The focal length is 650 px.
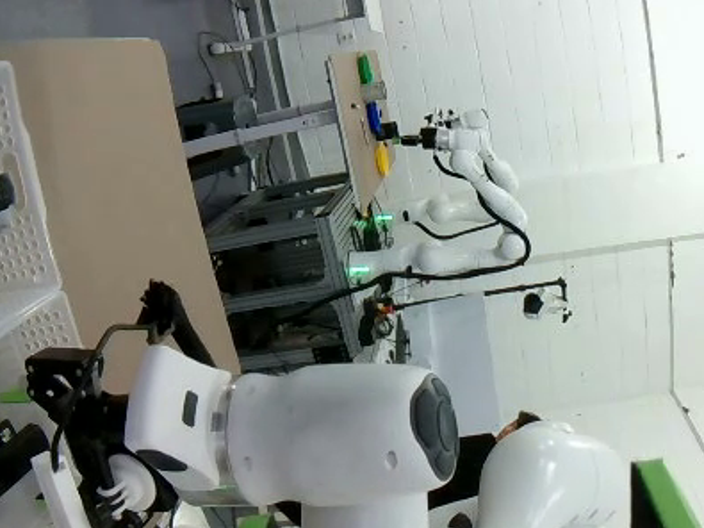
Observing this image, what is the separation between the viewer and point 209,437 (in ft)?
1.25

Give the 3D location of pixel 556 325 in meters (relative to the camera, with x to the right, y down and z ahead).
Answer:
(1.561, 0.462, 4.754)

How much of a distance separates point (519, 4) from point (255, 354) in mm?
2879

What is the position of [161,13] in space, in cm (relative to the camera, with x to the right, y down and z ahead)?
(-92.7, -118.8, 284.4)

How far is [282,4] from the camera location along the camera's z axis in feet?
13.70

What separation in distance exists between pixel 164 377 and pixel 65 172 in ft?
1.43

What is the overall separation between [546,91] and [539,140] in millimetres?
344

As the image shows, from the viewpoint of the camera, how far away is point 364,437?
36.1 centimetres

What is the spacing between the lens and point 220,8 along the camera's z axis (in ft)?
11.67

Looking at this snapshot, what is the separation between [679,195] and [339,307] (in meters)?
2.87

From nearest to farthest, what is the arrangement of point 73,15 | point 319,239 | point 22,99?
point 22,99 → point 73,15 → point 319,239

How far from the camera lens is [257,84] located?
4.14 meters

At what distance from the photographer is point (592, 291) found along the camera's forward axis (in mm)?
4588

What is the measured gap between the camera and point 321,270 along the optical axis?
9.381 ft

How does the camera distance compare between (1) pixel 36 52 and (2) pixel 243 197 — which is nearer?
(1) pixel 36 52

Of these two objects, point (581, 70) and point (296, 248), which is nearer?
point (296, 248)

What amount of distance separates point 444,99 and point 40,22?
300.4cm

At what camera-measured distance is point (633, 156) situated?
13.701 ft

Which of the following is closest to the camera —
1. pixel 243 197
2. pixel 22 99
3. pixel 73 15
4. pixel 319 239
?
pixel 22 99

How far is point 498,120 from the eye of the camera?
14.229 feet

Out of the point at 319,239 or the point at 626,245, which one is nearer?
the point at 319,239

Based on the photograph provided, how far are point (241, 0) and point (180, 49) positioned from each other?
1108 mm

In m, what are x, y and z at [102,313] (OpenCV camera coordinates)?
(-0.300, 0.054, 0.737)
